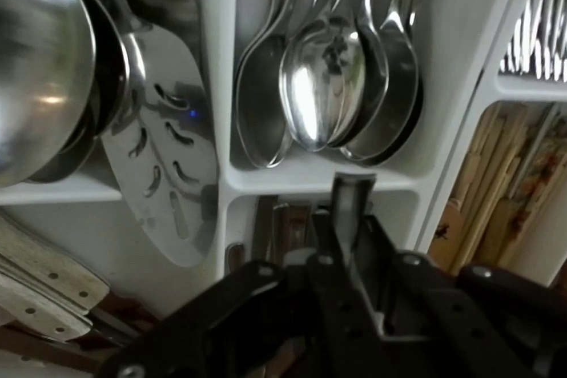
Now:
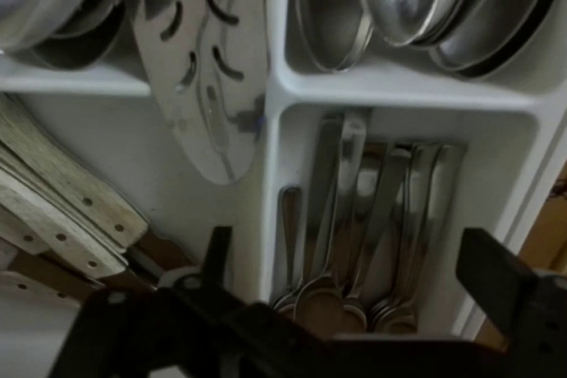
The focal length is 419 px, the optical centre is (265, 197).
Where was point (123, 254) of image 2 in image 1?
[86, 315]
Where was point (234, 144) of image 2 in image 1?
[194, 233]
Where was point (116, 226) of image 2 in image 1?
[81, 293]
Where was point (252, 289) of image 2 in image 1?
hidden
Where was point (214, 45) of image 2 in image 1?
[175, 161]
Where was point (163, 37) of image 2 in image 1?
[131, 155]
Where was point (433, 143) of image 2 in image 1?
hidden
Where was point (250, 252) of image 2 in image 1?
hidden
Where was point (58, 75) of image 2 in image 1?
[38, 188]
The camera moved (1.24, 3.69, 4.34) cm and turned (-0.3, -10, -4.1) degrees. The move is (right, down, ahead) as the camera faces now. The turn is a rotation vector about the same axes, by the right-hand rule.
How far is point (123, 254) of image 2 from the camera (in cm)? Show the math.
Same point in image 1: (86, 315)
Lens distortion: small
Corrected for the turn = (86, 315) rotated by (0.3, 10, 4.1) degrees = (160, 296)
Disparity in y = 296 - 254 = 42 px
Pixels from centre = 296 - 197 = 99 px
Depth = (focal length × move down - pixels from centre × move ahead) / disparity = (419 × 3.69 - 99 × 4.34) / 42 = (1546.11 - 429.66) / 42 = 1116.45 / 42 = 26.6 cm
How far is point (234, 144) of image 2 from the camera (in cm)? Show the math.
Same point in image 1: (194, 233)
Lens distortion: small
Corrected for the turn = (194, 233) rotated by (0.3, 10, 4.1) degrees = (265, 228)
Disparity in y = 228 - 144 = 84 px
Pixels from centre = 228 - 197 = 31 px
Depth = (focal length × move down - pixels from centre × move ahead) / disparity = (419 × 3.69 - 31 × 4.34) / 84 = (1546.11 - 134.54) / 84 = 1411.57 / 84 = 16.8 cm
